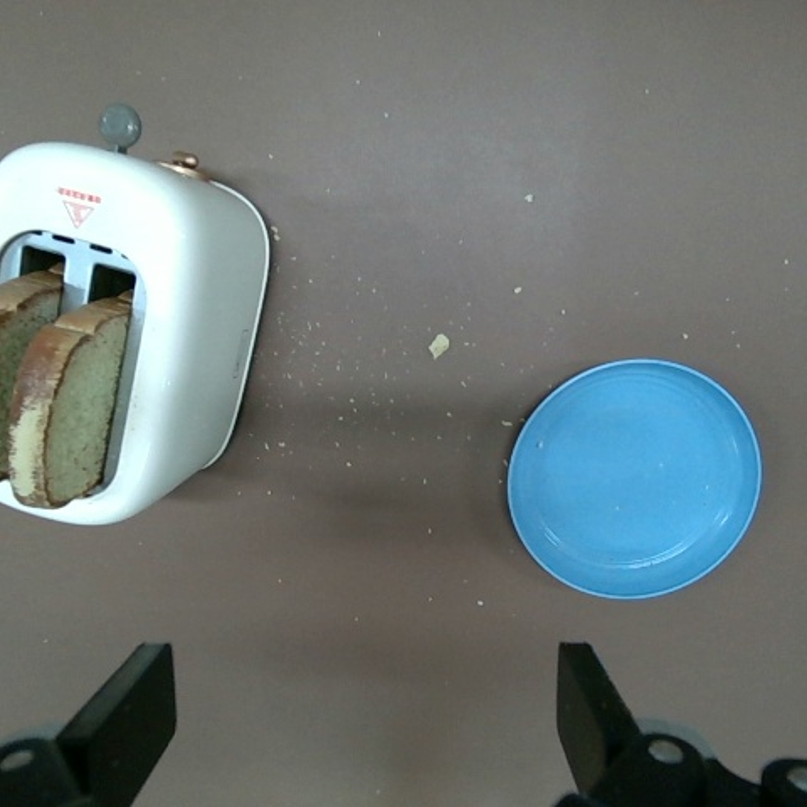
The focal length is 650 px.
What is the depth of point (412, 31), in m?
0.473
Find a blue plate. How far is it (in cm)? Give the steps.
Position in the image: (636, 463)
Opposite edges: (508, 479), (760, 479)
Apparent size = 760 - 508 = 252 px
Physical size ~ 19.7 cm
Distance = focal length * physical size / apparent size = 650 * 19.7 / 252 = 50.8 cm
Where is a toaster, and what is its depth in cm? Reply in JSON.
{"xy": [155, 231], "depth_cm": 35.5}
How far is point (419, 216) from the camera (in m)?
0.499
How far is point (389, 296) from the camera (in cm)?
51.3
